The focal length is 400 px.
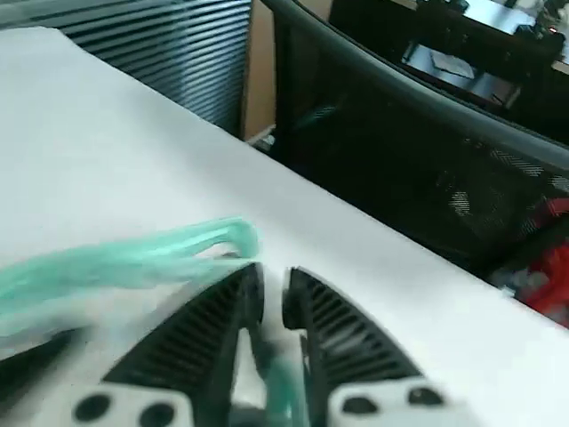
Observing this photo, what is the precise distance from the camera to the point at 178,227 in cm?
44.6

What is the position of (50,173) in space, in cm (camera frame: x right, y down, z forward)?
(-27.6, -4.5, 45.6)

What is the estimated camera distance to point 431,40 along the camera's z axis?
1.392 meters

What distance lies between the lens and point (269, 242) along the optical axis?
46.3 cm

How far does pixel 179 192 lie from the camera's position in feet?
1.589

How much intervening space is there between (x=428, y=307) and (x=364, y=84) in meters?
0.278

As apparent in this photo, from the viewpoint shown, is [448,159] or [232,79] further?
[232,79]

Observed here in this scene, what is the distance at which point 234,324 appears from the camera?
4.12 inches

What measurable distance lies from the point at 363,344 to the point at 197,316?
1.67 inches

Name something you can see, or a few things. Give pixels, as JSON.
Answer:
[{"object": "pouch", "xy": [132, 258]}]

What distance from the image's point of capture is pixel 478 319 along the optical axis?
45.6cm

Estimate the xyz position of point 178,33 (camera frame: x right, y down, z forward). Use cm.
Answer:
(-30.6, -47.9, 106.9)

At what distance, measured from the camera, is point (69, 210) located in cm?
42.7

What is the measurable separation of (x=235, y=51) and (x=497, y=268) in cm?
109.6

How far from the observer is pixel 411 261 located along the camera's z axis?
49.7cm

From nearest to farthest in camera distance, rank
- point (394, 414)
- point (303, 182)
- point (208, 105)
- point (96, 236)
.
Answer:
point (394, 414) → point (96, 236) → point (303, 182) → point (208, 105)

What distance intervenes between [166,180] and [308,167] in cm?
25.6

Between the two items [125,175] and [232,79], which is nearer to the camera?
[125,175]
